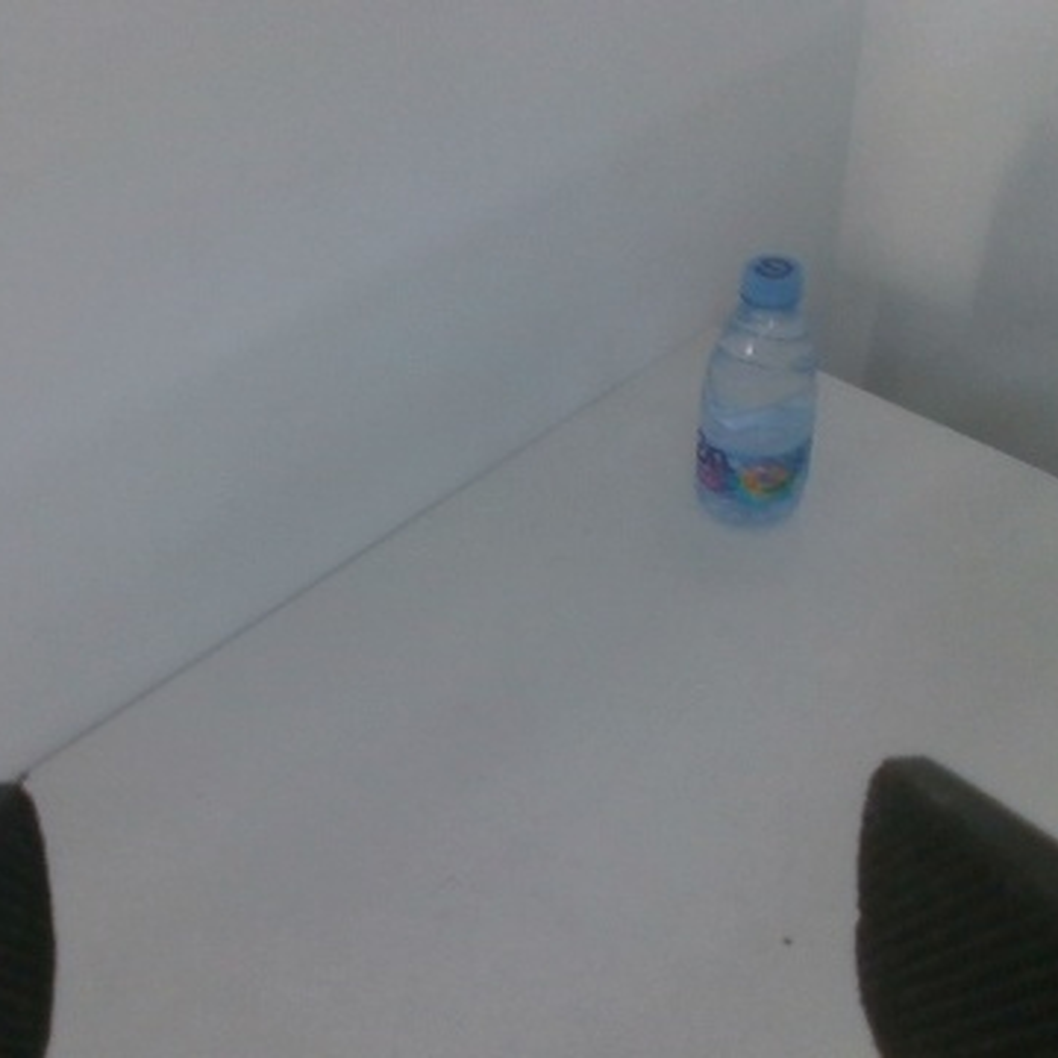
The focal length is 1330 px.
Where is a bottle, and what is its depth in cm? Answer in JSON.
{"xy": [756, 386], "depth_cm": 73.8}
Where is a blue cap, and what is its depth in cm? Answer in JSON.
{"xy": [771, 274], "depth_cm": 70.7}
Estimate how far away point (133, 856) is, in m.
0.678
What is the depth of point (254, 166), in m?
0.628
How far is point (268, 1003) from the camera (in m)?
0.609
